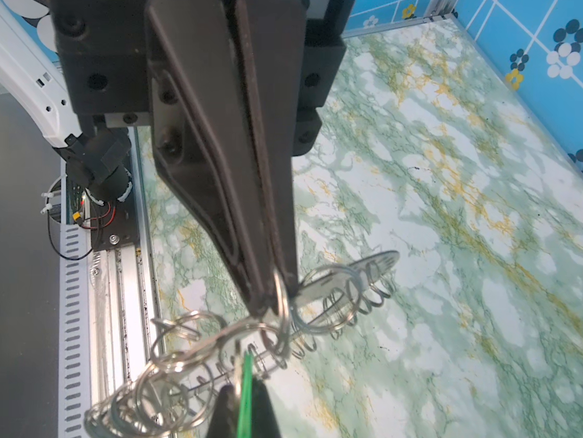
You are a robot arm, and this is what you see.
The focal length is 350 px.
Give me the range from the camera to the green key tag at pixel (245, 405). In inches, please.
3.2 in
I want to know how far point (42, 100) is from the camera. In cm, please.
34.1 cm
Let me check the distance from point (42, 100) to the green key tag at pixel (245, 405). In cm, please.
40.6 cm
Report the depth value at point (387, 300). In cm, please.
52.5 cm
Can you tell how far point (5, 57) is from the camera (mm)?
303 mm
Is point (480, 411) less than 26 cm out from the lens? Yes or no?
no
